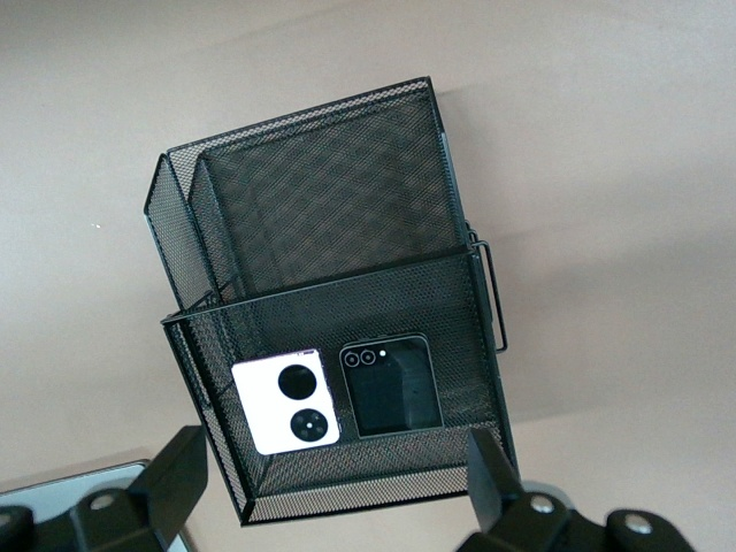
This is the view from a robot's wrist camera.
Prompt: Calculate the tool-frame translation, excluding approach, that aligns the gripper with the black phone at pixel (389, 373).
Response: Right by 0.027 meters / down by 0.037 meters.

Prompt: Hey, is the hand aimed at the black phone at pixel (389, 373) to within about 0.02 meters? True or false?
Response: False.

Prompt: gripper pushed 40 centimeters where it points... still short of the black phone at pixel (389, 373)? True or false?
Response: False.

